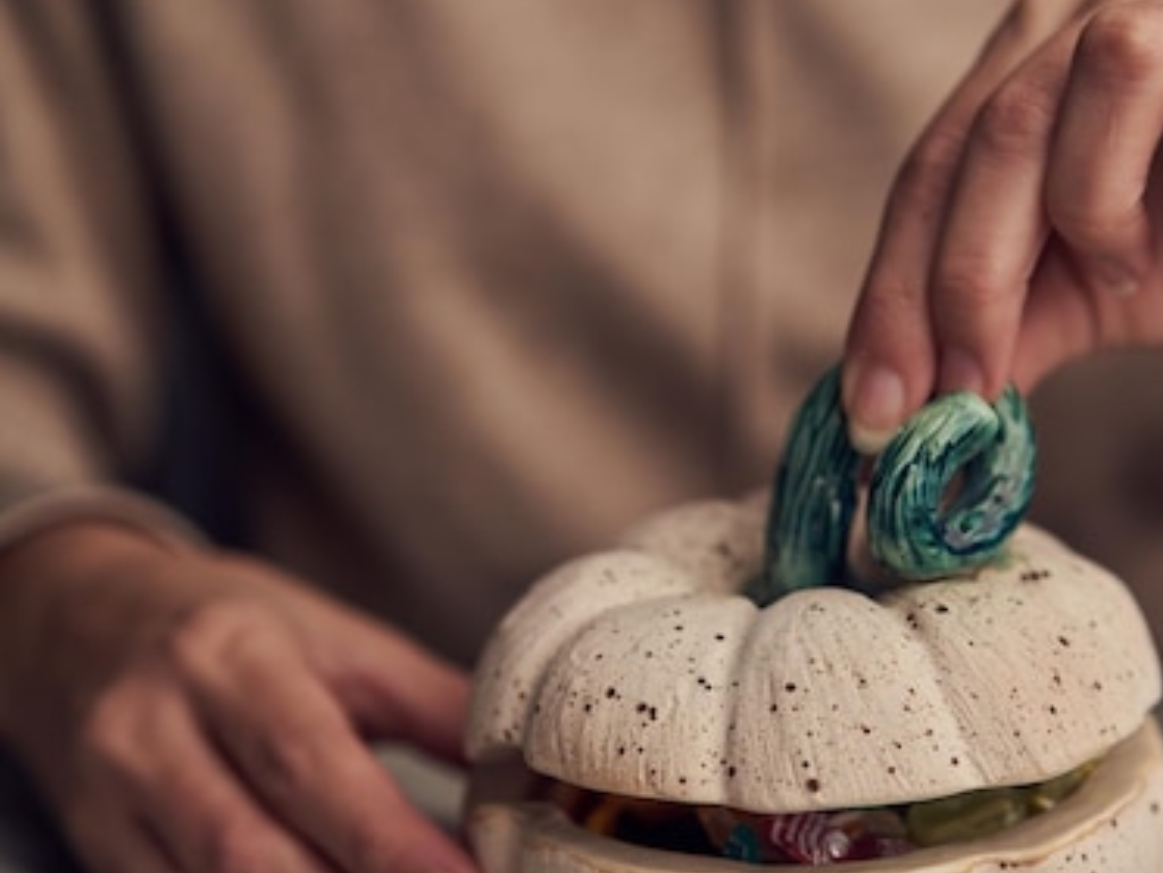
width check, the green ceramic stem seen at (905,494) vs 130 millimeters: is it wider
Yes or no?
no
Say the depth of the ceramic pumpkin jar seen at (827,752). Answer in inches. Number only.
21.1
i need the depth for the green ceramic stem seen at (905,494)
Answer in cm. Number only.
56.6
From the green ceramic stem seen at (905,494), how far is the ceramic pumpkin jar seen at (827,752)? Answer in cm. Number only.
5.7
